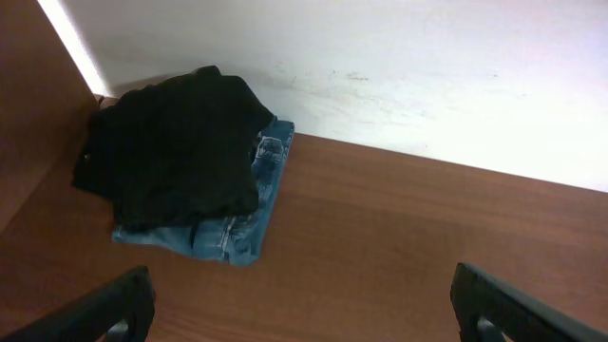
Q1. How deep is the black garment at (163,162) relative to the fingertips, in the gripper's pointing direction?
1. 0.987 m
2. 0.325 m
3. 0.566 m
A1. 2.

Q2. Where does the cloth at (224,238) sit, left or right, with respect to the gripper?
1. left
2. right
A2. 1.

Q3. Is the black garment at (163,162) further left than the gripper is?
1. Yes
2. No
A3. 1.

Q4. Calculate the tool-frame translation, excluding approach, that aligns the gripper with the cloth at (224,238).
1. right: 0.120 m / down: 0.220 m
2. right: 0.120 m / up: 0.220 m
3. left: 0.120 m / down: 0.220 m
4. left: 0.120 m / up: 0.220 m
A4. 3.

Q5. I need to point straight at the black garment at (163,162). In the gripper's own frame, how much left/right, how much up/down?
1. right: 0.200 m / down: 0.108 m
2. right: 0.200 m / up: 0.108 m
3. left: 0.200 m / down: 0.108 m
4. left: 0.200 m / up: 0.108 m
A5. 3.

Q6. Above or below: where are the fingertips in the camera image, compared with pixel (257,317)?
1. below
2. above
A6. 2.

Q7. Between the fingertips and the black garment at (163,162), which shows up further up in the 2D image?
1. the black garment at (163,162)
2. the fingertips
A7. 1.

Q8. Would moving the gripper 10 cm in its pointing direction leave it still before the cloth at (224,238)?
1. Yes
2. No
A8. 1.

